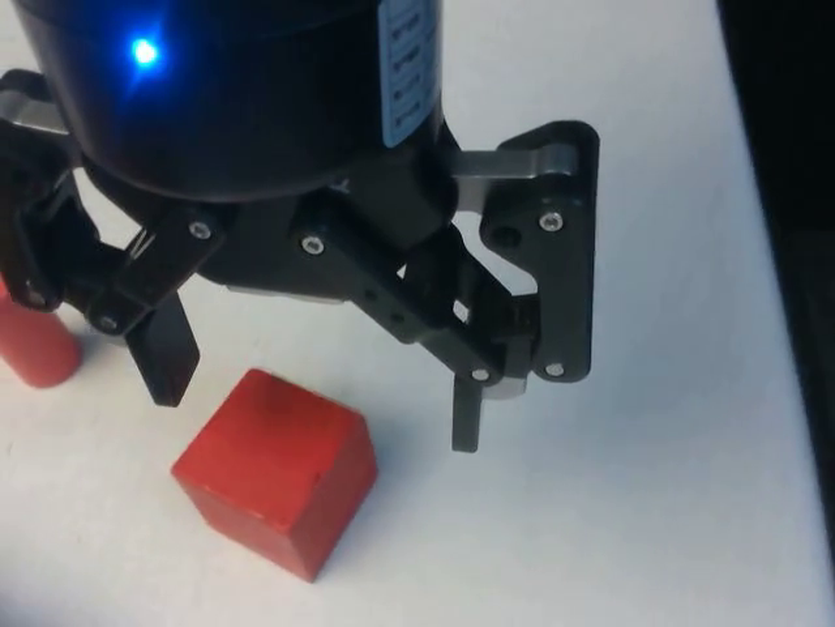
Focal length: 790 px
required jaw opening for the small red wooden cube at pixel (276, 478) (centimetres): 6.7
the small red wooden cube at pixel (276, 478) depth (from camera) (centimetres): 26.5
